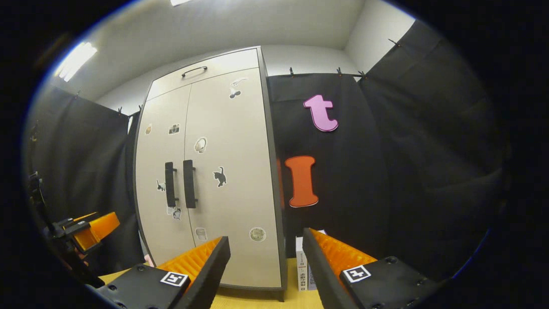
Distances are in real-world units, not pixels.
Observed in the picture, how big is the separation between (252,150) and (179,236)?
1.251 feet

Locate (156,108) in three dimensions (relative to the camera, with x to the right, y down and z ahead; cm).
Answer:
(-45.5, -22.0, 47.9)

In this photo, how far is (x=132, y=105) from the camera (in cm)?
132.7

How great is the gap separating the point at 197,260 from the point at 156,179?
462 millimetres

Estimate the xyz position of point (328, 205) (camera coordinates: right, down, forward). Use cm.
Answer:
(31.3, 31.9, 82.7)

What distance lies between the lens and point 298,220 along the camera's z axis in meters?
0.819

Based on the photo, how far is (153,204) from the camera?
0.394 meters

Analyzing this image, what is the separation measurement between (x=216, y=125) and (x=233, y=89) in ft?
0.485

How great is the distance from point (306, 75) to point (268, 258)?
1.221 metres

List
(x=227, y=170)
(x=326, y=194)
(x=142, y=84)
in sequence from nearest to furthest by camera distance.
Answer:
(x=227, y=170) < (x=326, y=194) < (x=142, y=84)

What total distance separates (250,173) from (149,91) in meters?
0.664

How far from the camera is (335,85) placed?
0.990 meters

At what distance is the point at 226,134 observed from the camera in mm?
421

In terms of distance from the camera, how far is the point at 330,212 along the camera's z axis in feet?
2.681

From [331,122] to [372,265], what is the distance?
0.964 metres

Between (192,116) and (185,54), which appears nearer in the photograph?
(192,116)

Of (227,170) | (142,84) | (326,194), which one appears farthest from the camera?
(142,84)

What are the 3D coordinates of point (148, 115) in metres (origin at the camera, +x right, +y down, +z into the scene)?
(-0.494, -0.190, 0.474)

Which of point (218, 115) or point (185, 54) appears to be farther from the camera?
point (185, 54)

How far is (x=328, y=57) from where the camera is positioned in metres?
1.533

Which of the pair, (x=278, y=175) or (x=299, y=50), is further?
(x=299, y=50)

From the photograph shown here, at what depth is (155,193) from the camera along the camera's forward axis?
0.401 meters

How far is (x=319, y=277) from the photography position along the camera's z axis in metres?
0.074
